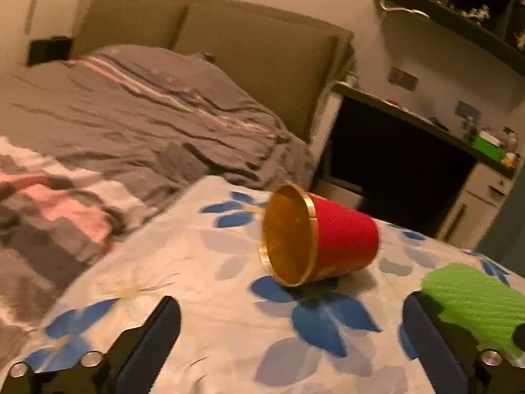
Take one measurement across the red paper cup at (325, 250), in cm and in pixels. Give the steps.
True span ≈ 9.3 cm
Edges: (261, 223), (365, 267)
Span in the image = √((365 - 261)² + (267 - 223)²) = 113 px
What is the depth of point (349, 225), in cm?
22.0
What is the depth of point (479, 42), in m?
1.206
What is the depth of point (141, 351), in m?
0.072
